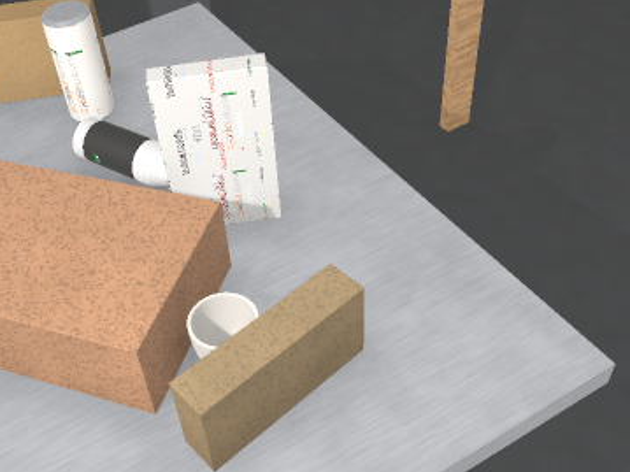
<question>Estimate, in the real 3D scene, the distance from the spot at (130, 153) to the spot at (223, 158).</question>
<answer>approx. 13.1 cm</answer>
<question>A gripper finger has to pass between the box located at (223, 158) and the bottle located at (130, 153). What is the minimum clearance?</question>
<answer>approx. 1.7 cm</answer>
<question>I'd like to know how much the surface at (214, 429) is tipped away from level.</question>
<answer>approx. 90°</answer>
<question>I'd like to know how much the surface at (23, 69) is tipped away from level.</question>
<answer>approx. 90°</answer>
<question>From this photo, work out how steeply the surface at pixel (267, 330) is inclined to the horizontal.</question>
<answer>approx. 0°</answer>
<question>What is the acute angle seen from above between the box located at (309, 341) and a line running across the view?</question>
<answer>approx. 44°</answer>
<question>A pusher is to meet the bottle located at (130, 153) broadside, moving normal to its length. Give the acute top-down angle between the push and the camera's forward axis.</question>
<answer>approx. 31°</answer>
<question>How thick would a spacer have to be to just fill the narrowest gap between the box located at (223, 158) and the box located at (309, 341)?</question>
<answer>approx. 14.2 cm</answer>
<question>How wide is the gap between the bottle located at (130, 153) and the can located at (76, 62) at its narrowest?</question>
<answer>approx. 3.9 cm</answer>
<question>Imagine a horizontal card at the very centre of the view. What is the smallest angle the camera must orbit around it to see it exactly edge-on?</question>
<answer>approx. 46°</answer>
